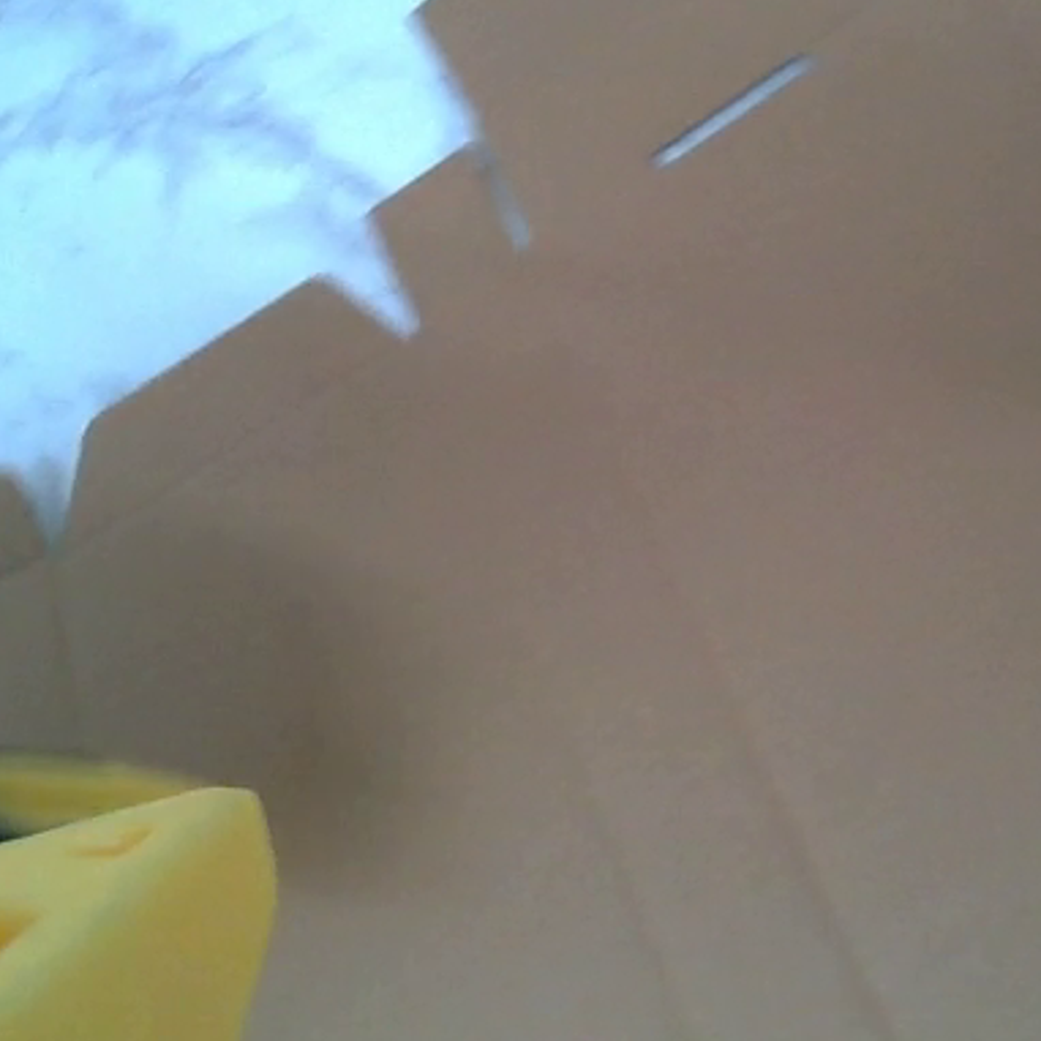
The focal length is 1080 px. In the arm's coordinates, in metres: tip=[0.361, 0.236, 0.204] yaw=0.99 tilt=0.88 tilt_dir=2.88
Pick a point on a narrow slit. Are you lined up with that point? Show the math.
Narrow slit: pixel (734, 110)
Where the gripper would land if lowered vertically: (946, 864)
Error right in the image ≈ -0.046 m
Error up in the image ≈ 0.229 m
Image right, in the arm's axes = (cos(yaw), sin(yaw)) = (cos(0.99), sin(0.99)) = (0.549, 0.836)
Image up, in the arm's axes = (-sin(yaw), cos(yaw)) = (-0.836, 0.549)
Move = error right · image right + error up · image up = -0.046 · (0.549, 0.836) + 0.229 · (-0.836, 0.549) = (-0.217, 0.087) m
Target = tip + move = (0.361, 0.236) + (-0.217, 0.087) = (0.144, 0.323) m
Length of the move = √((-0.217)² + 0.087²) = 0.234 m
Lined up (within 0.02 m)? 0.234 ≥ 0.02, so no
